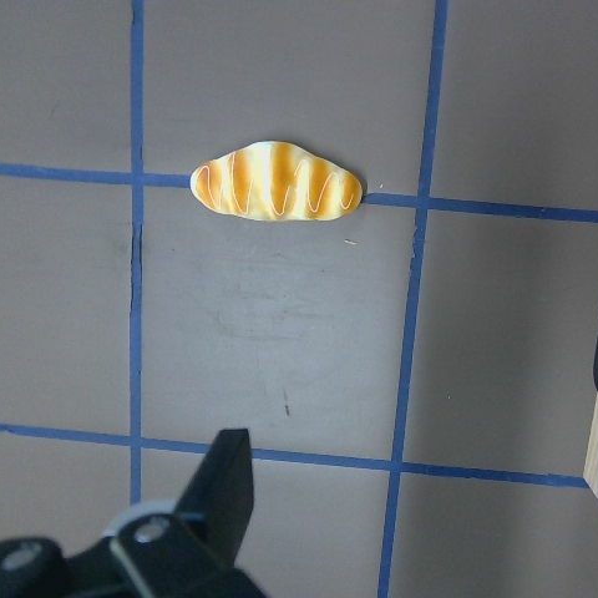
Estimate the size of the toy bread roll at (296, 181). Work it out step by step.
Actual span ≈ 14.0 cm
Edges: (189, 181), (360, 181)
Apparent span = 360 − 189 = 171 px
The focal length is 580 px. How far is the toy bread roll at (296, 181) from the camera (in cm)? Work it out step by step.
Depth = focal length × actual span ÷ apparent span = 580 × 14.0 ÷ 171 = 47.5 cm
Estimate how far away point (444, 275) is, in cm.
48.3
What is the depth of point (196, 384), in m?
0.503
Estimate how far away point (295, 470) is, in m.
0.518
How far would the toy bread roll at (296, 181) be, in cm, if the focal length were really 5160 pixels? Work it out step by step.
Depth = focal length × actual span ÷ apparent span = 5160 × 14.0 ÷ 171 = 422.5 cm
